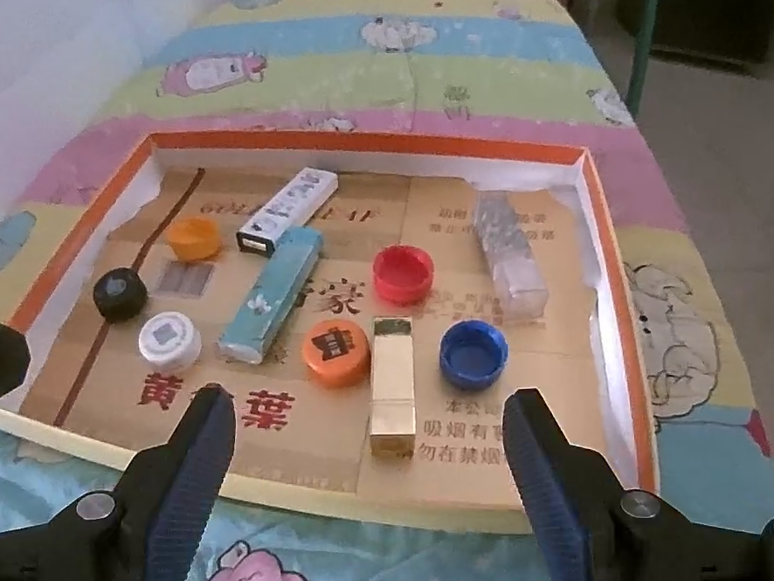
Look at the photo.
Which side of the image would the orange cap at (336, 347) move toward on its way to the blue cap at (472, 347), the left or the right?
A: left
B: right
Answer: B
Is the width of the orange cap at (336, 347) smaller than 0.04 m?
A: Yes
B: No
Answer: A
